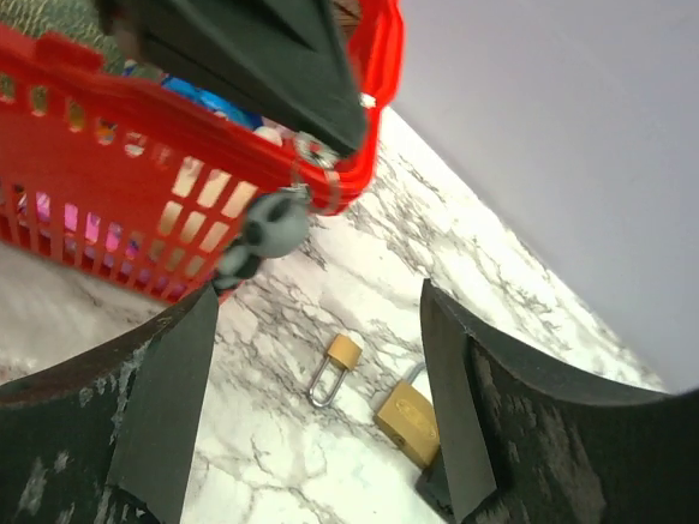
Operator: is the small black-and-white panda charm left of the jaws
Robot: Yes
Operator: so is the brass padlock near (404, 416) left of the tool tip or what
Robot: No
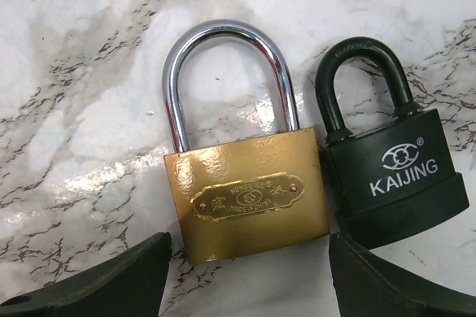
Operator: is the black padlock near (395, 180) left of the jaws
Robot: No
